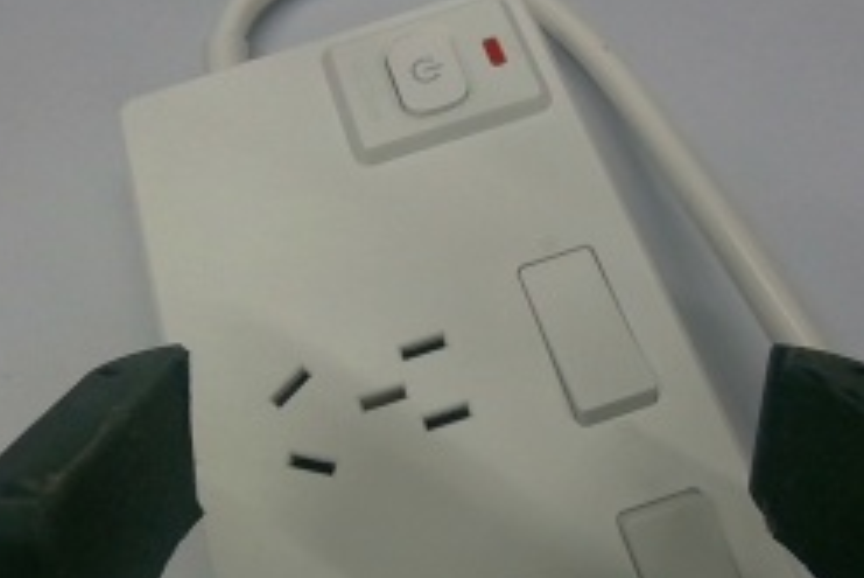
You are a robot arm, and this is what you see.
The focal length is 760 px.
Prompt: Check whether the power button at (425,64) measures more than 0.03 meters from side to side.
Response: nope

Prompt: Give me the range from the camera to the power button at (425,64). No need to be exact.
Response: The power button at (425,64) sits about 0.14 meters away.

